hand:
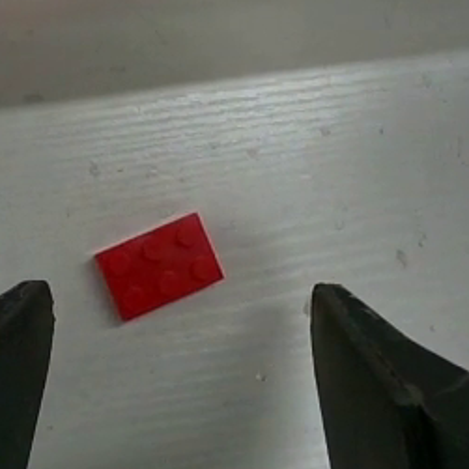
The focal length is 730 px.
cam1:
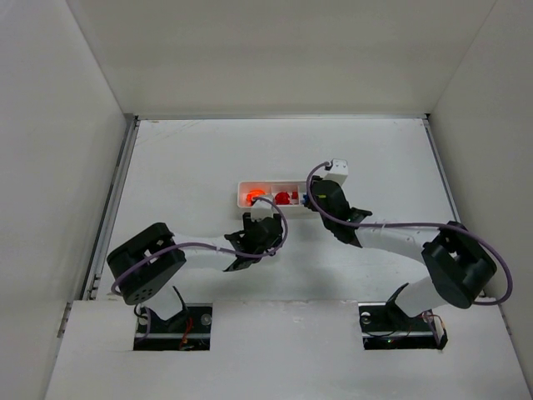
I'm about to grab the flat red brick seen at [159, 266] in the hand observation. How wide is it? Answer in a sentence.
I'd put it at 1.6 centimeters.

